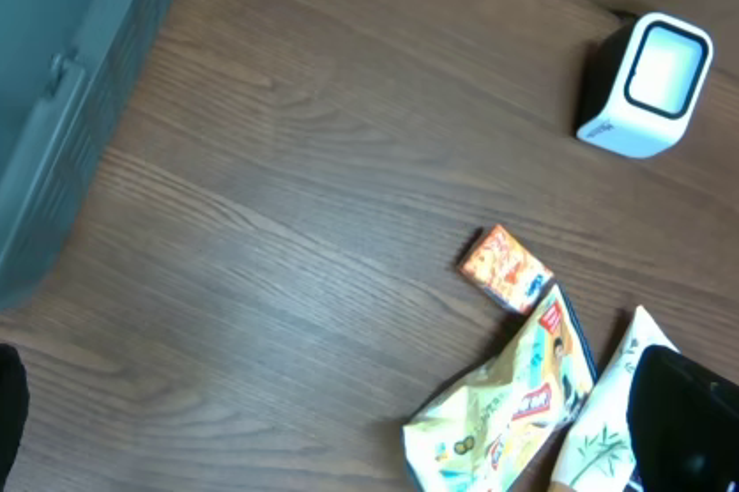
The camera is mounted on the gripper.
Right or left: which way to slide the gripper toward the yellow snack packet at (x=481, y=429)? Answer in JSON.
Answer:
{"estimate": "right"}
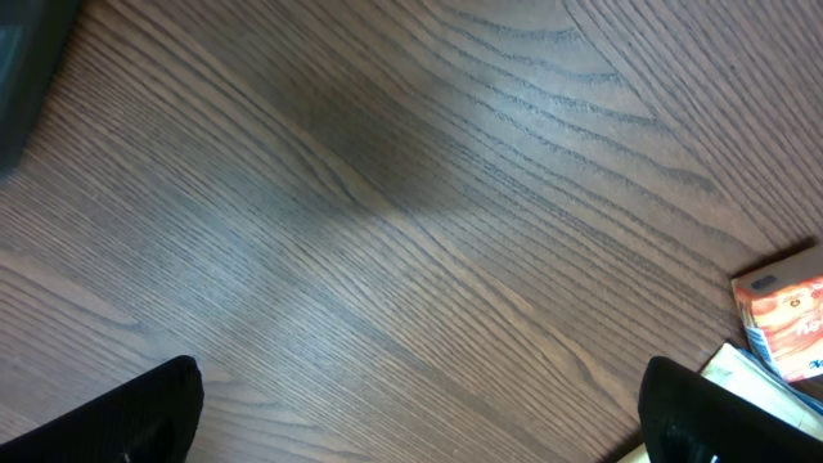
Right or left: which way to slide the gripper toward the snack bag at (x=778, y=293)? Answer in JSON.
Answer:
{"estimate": "right"}
